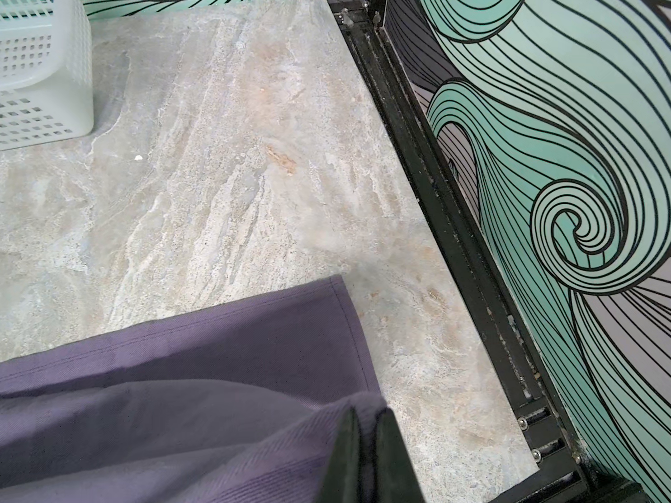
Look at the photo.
the spot at (615, 115) observed depth: 23.3 cm
depth to the spot at (416, 31): 46.2 cm
range to the spot at (486, 324): 35.9 cm
